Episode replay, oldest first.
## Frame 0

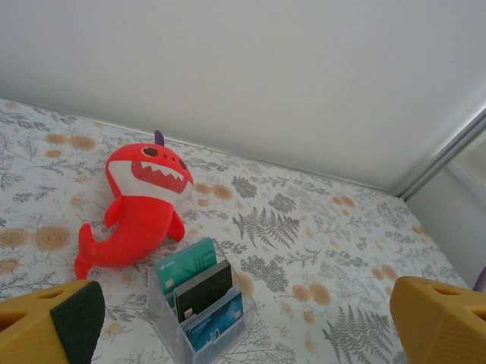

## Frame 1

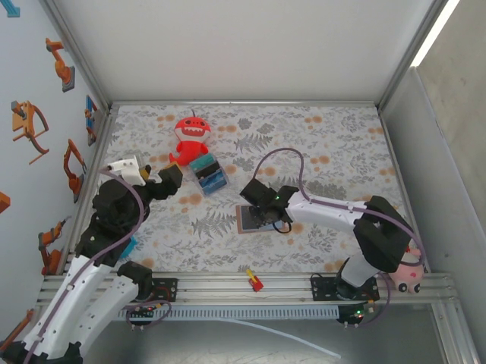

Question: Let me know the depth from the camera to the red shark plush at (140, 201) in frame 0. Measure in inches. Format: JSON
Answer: {"result_in": 15.5}

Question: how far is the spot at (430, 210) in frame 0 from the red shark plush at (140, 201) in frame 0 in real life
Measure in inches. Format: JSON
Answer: {"result_in": 34.9}

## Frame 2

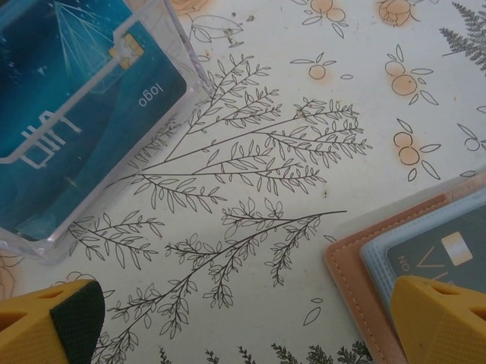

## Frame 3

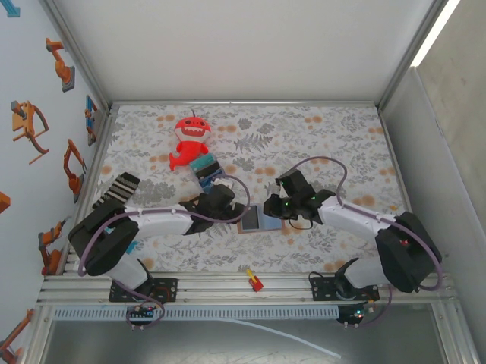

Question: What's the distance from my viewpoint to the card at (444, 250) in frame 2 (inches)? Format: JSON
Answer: {"result_in": 4.4}

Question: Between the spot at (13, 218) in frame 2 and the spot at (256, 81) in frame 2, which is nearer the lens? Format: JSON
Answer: {"result": "spot at (13, 218) in frame 2"}

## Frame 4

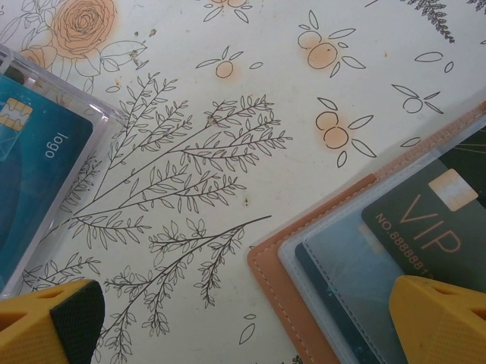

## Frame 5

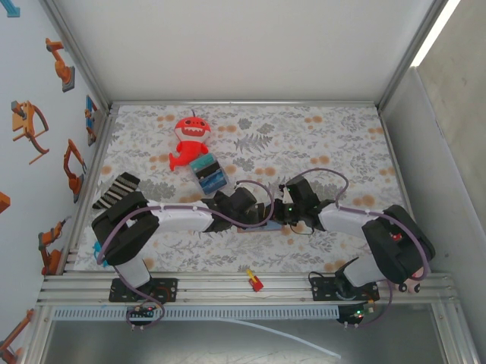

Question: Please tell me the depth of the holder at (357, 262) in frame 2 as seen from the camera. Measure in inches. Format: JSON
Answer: {"result_in": 4.8}

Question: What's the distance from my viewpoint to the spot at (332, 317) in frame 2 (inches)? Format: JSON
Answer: {"result_in": 4.7}

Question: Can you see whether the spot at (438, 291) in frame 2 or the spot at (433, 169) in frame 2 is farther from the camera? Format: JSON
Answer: {"result": "spot at (433, 169) in frame 2"}

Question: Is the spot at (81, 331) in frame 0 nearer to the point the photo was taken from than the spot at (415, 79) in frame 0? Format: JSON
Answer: {"result": true}

